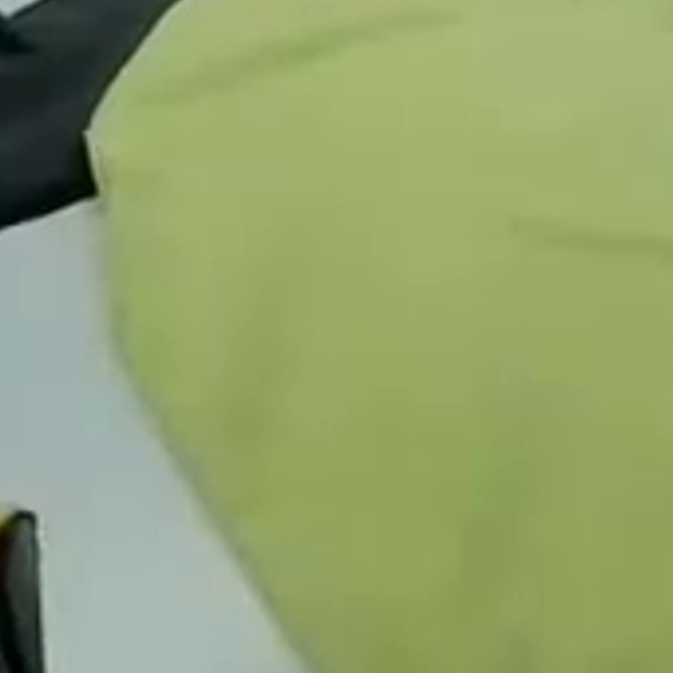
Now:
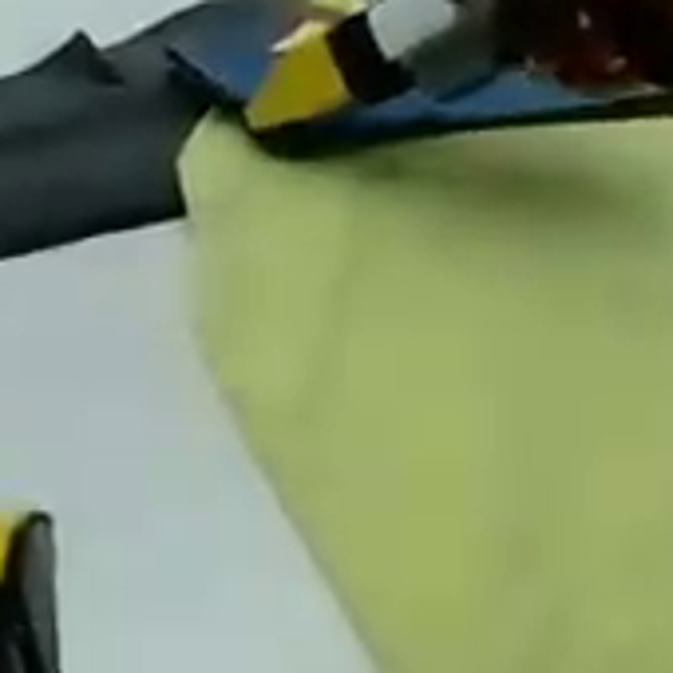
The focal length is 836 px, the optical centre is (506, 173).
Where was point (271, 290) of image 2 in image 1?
[190, 274]
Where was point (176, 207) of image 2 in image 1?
[86, 187]
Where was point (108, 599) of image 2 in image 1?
hidden
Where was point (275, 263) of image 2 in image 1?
[193, 241]
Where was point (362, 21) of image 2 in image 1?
moved
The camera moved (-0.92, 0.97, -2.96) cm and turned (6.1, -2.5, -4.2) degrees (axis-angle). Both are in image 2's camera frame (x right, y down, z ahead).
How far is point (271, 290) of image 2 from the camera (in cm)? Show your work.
Match in image 1: (190, 274)
Lens distortion: too large to triangulate
Estimated depth ~ 26.0 cm
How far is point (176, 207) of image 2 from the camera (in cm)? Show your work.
Match in image 1: (86, 187)
Lens distortion: too large to triangulate
Estimated depth ~ 29.0 cm
